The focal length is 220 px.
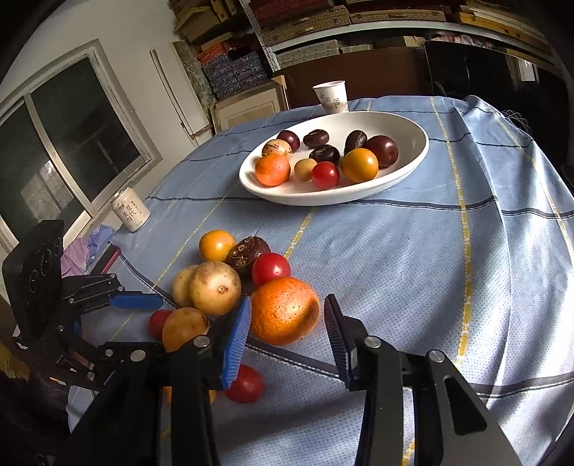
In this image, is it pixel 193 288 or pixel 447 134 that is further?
pixel 447 134

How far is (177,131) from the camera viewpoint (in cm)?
129.2

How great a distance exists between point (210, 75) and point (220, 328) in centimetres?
190.3

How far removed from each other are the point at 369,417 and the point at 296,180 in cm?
26.1

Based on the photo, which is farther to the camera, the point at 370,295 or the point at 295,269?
the point at 295,269

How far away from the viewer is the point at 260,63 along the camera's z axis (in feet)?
3.652

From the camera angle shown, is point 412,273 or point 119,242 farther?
point 119,242

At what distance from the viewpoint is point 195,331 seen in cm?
13.8

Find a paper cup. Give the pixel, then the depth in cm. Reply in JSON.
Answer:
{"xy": [332, 96], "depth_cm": 38.5}

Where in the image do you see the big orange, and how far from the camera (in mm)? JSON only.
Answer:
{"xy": [285, 315], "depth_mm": 123}

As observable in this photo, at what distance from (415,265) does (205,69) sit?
1929 millimetres

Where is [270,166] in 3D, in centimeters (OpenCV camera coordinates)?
(-2.2, -9.4, 25.4)

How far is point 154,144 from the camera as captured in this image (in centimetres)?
117.8

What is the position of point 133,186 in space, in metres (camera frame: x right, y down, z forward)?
(-0.995, -0.374, 1.126)

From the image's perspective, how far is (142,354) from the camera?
0.064m

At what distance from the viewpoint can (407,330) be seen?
121 millimetres

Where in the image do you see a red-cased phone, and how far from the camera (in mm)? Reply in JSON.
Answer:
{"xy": [111, 256], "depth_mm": 351}

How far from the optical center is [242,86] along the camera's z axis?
4.261ft

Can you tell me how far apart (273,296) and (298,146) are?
0.275 metres

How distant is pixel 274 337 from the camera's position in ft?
0.405

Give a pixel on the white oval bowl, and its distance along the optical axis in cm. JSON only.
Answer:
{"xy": [322, 197], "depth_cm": 18.7}

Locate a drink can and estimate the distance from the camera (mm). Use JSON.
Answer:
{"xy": [129, 215], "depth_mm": 367}
